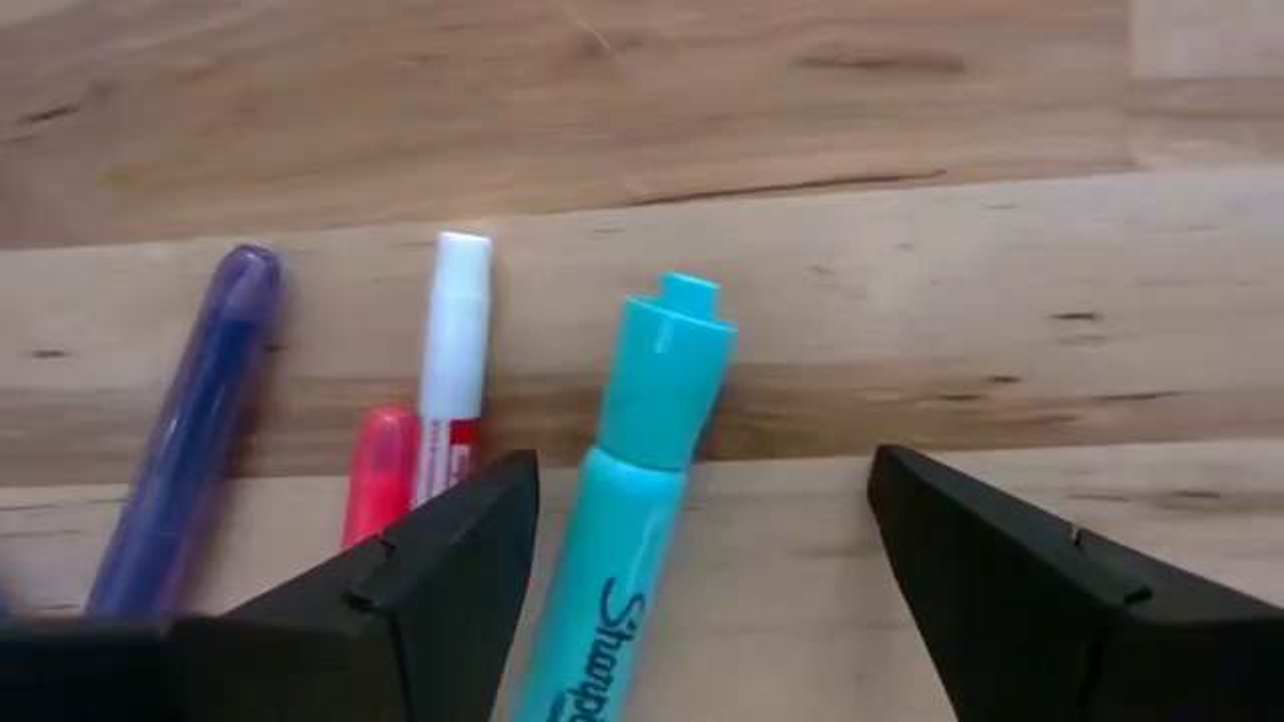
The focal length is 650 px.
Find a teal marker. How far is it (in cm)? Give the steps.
Pixel: (638, 542)
Opposite edges: (579, 491), (676, 518)
Size in pixels = sqrt((676 - 579)^2 + (518 - 491)^2) = 101 px
Real size: about 1.6 cm
Depth = focal length * real size / size in pixels = 650 * 1.6 / 101 = 10.3 cm
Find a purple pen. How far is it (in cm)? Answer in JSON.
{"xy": [191, 430], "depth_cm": 11.1}
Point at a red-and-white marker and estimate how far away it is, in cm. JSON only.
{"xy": [446, 382], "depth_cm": 10.8}
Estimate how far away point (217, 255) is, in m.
0.113
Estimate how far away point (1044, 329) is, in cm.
10.9
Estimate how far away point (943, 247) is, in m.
0.108
